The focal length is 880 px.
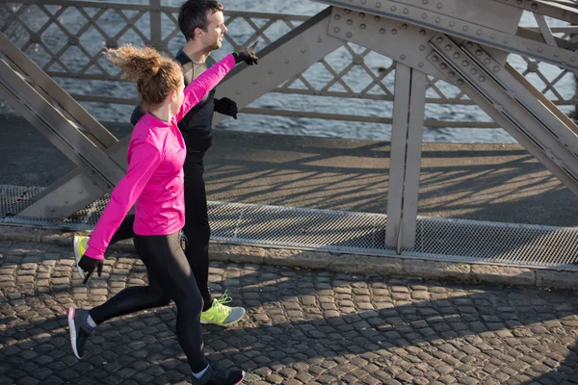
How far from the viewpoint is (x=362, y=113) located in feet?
37.7

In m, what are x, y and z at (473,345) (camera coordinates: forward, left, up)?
(5.50, -1.16, -0.96)

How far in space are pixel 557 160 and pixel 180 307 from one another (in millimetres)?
3017

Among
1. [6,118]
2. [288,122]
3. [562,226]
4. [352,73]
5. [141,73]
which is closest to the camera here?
[141,73]

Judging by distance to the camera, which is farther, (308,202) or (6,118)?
(6,118)

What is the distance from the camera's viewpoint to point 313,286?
6.21 m

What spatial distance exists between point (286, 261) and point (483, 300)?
4.72 ft

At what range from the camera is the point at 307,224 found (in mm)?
7066

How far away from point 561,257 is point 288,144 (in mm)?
3256

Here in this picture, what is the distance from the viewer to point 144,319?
566 cm

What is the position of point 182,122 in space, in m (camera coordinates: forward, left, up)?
(5.12, 0.62, 0.41)

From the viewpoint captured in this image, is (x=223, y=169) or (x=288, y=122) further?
(x=288, y=122)

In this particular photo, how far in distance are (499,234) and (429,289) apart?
1.09 metres

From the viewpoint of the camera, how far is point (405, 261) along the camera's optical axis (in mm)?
6449

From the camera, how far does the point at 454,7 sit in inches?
233

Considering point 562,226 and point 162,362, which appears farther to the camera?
point 562,226

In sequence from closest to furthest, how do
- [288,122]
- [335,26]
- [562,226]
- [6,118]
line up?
[335,26]
[562,226]
[6,118]
[288,122]

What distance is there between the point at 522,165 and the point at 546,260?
2.28 meters

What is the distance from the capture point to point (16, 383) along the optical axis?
4.91 m

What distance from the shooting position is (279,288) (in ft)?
20.2

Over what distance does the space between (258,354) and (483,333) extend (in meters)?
1.48

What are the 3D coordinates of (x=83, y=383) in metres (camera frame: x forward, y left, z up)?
(4.95, 1.16, -1.08)

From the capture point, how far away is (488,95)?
6164mm
